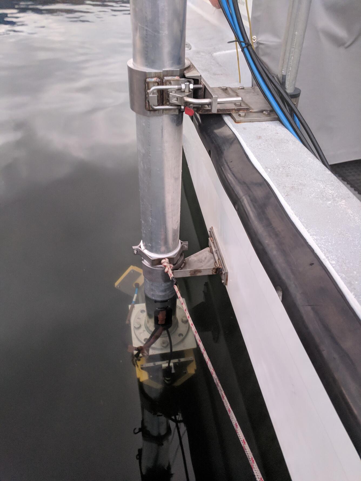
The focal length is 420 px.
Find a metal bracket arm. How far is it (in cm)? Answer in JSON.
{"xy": [204, 262], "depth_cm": 131.9}
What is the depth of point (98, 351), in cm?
156.9
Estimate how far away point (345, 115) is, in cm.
156.3
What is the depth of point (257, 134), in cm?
113.0
